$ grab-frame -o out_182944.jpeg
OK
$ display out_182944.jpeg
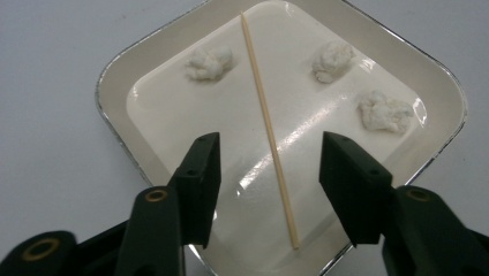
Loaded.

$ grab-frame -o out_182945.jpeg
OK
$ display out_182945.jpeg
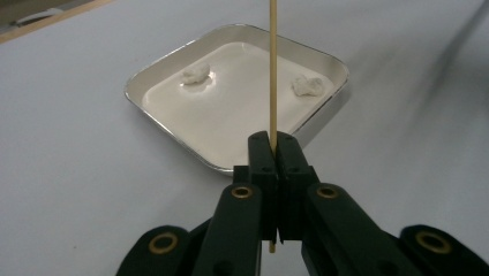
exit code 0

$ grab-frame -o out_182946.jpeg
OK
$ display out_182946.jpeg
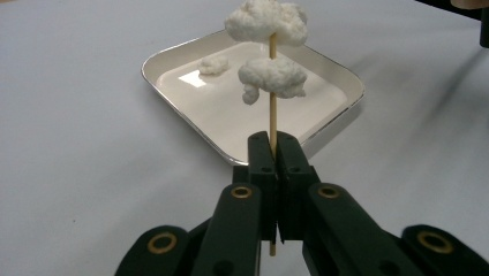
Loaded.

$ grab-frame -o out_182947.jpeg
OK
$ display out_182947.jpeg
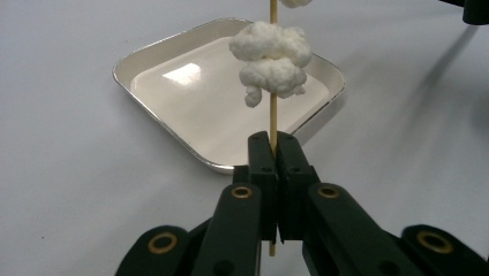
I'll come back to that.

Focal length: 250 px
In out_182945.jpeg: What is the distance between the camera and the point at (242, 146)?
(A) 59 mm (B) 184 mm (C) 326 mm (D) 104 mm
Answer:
B
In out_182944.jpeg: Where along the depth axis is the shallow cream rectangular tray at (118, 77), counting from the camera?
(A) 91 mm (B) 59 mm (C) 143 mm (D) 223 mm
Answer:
C
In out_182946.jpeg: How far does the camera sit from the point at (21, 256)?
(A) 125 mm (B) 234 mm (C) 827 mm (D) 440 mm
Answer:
A
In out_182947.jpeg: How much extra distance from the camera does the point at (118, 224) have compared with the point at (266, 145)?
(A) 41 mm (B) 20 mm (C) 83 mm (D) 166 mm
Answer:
A
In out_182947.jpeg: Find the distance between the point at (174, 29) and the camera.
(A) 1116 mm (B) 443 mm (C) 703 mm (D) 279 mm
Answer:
D
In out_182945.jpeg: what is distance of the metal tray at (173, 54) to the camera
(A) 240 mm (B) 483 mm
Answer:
A
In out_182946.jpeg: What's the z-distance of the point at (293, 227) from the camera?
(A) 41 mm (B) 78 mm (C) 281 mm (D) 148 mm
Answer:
B
